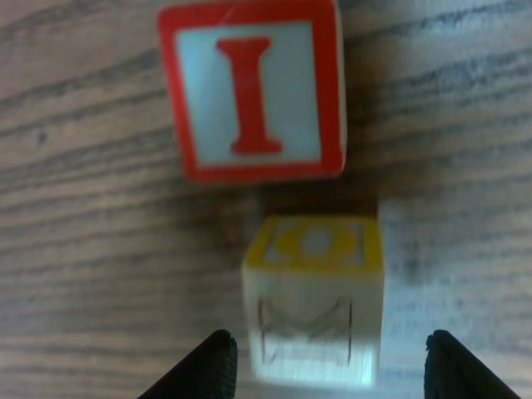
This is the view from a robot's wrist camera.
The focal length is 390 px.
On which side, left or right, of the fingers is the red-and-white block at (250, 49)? left
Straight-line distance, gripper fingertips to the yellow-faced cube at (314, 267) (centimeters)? 2.8 cm
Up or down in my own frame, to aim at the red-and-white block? up
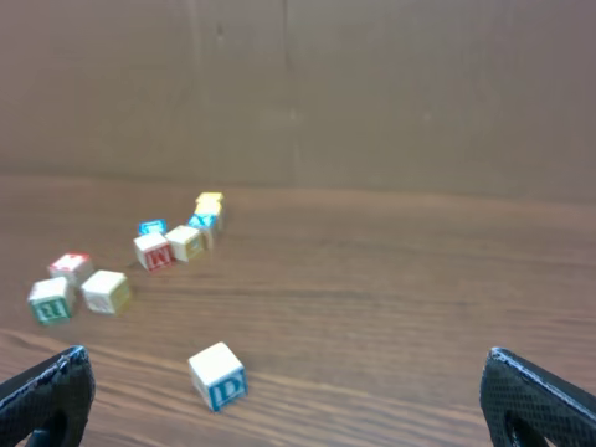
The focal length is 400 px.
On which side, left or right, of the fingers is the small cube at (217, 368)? left
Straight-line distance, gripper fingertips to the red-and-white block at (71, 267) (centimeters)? 39.5 cm
